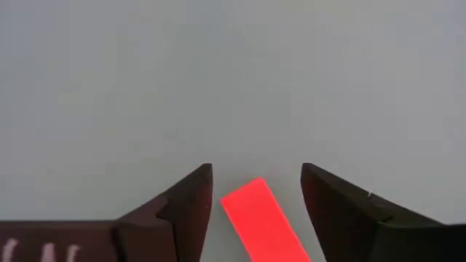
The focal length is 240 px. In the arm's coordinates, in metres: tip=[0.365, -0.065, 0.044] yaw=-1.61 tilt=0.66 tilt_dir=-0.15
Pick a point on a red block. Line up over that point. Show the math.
Red block: at (263, 225)
Going straight down, the gripper lands at: (244, 181)
Error right in the image ≈ 0.007 m
Error up in the image ≈ -0.027 m
Image right, in the arm's axes = (cos(yaw), sin(yaw)) = (cos(-1.61), sin(-1.61)) = (-0.039, -0.999)
Image up, in the arm's axes = (-sin(yaw), cos(yaw)) = (0.999, -0.039)
Move = error right × image right + error up × image up = 0.007 × (-0.039, -0.999) + (-0.027) × (0.999, -0.039) = (-0.027, -0.006) m
Goal = tip + move = (0.365, -0.065) + (-0.027, -0.006) = (0.338, -0.071) m
Distance to move = √((-0.027)² + (-0.006)²) = 0.028 m
Lined up to begin with (within 0.02 m)? 0.028 ≥ 0.02, so no
